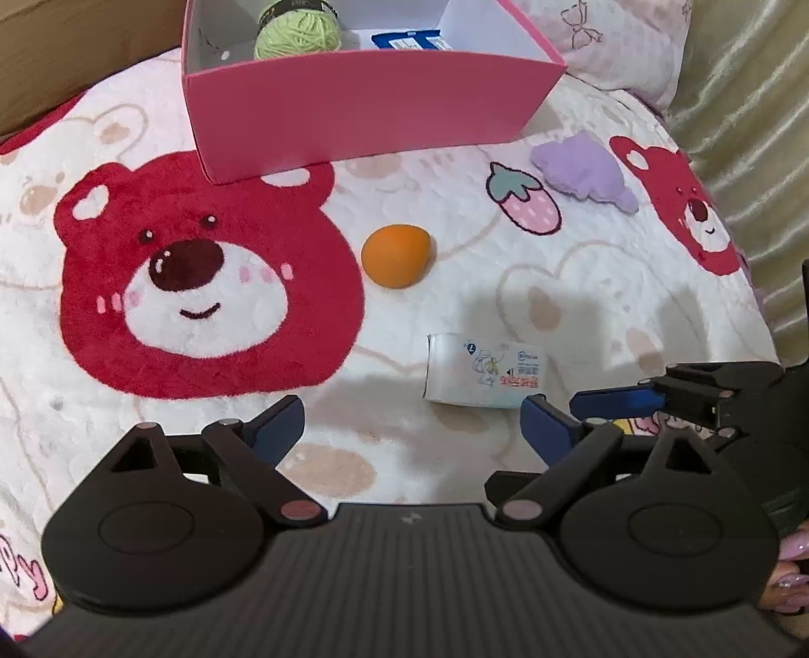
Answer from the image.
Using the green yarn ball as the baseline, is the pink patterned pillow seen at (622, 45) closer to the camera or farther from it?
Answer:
Farther
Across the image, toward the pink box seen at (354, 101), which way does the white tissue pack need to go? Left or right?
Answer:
Left
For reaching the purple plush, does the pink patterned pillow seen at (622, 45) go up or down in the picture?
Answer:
Down
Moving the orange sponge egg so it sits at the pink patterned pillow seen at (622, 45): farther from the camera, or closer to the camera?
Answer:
Farther
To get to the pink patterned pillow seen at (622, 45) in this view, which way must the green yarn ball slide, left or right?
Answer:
Right
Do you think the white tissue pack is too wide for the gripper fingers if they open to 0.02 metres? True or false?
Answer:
True
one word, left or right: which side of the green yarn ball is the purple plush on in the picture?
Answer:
Right
